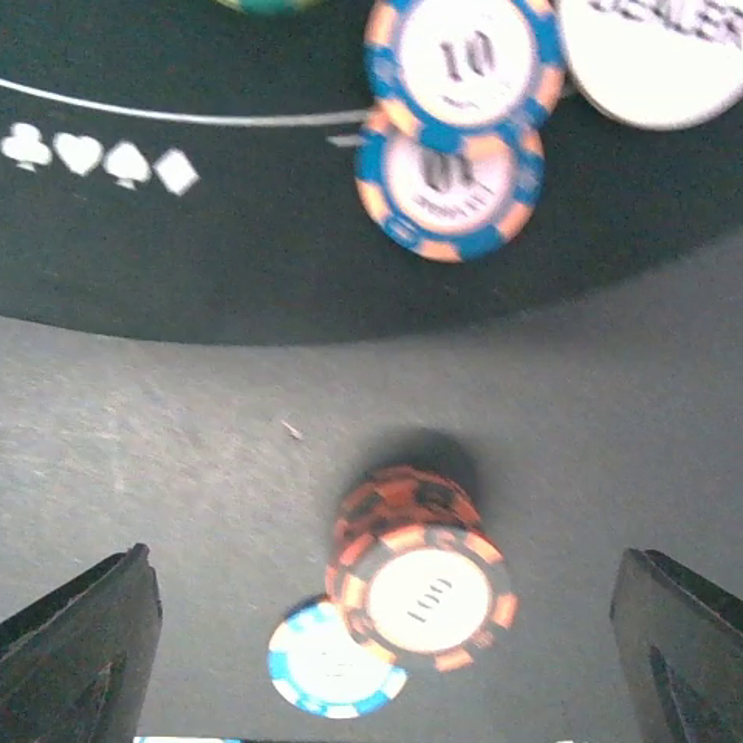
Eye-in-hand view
In this gripper-camera shot, is the blue-and-white chip located at (462,70) positioned more than 130 millimeters from the fingertips, measured point to point? Return a boolean. Answer: false
Sideways direction to move the gripper toward the blue-white chip located at (324,674)? Answer: left
If someone slid the blue-white chip located at (324,674) over to the blue-and-white chip located at (462,70), would it travel up or down in the frame? Answer: up
